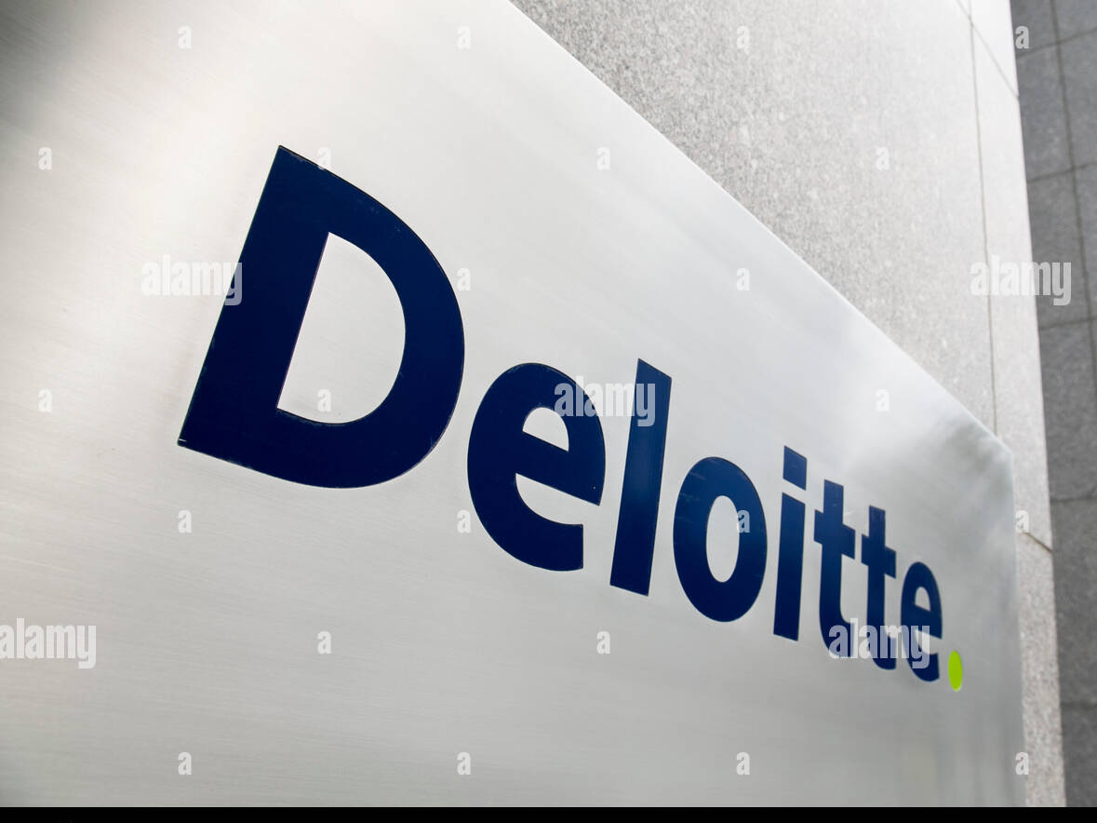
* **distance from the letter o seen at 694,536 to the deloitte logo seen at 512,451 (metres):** 0.236
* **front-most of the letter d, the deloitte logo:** letter d
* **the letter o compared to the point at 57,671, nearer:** point at 57,671
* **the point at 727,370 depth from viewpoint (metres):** 1.085
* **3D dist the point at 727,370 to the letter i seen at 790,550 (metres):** 0.206
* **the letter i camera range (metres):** 1.112
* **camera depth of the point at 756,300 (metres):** 1.149
